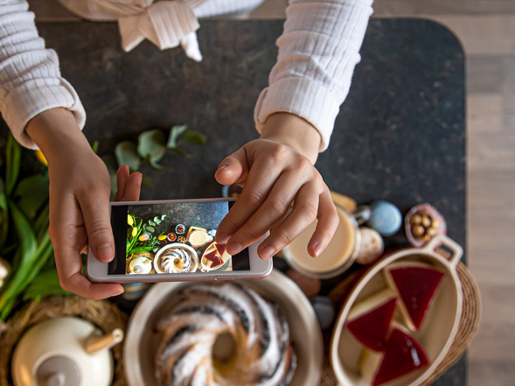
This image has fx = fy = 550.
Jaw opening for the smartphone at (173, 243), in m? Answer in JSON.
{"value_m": 0.061}
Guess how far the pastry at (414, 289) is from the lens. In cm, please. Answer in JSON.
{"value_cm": 62.7}
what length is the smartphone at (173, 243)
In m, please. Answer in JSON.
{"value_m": 0.137}
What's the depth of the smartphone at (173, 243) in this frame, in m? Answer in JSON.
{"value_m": 0.415}
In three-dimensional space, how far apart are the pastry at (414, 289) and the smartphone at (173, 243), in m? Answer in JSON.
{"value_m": 0.347}
